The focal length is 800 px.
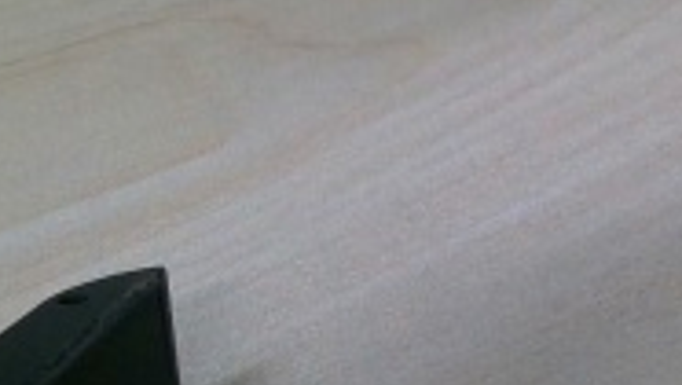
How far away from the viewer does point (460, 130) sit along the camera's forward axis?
0.121m

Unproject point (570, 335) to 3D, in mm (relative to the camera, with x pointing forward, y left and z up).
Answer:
(101, -30, -19)

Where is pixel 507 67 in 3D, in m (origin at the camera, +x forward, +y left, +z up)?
(0.125, -0.027, 0.020)

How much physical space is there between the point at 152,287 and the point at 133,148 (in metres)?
0.048

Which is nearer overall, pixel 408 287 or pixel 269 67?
pixel 408 287

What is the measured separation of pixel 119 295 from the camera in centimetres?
8.3

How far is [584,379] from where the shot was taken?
98 mm

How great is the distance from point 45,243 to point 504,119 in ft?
0.226

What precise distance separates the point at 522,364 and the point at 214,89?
66mm

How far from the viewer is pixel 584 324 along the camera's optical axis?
0.102 m

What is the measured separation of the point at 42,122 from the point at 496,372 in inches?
3.18

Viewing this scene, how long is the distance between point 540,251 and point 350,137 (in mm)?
34

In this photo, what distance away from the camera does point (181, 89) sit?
13.3 cm

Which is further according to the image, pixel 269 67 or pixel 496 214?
pixel 269 67

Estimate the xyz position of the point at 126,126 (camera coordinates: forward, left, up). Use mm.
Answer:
(131, 32, 10)

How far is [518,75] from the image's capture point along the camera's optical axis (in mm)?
124

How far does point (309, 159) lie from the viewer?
0.123 metres

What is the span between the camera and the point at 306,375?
0.105 metres

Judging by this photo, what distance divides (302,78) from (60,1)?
46mm

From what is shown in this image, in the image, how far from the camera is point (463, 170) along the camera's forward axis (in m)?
0.117
